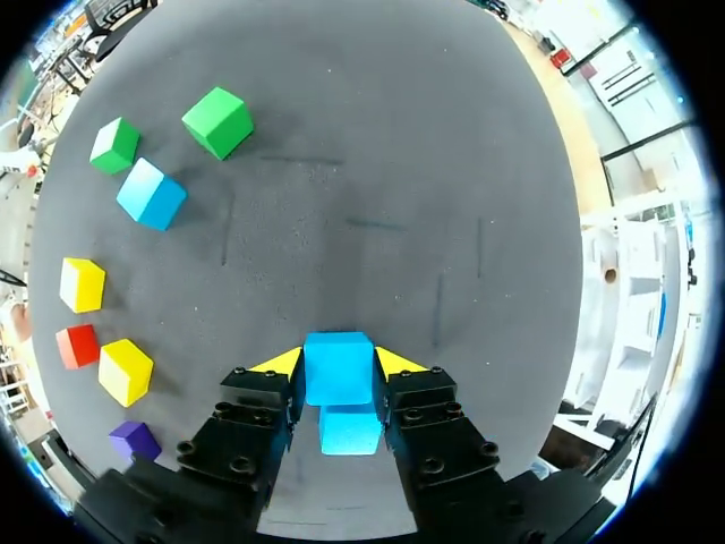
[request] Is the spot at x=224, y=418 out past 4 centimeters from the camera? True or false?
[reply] true
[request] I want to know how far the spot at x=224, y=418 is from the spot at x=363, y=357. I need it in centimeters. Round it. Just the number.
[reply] 6
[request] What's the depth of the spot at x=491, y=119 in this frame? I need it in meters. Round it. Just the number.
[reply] 0.16
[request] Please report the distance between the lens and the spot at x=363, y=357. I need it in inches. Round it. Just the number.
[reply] 4
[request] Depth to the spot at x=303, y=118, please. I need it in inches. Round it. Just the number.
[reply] 5
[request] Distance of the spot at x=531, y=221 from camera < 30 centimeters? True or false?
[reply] true
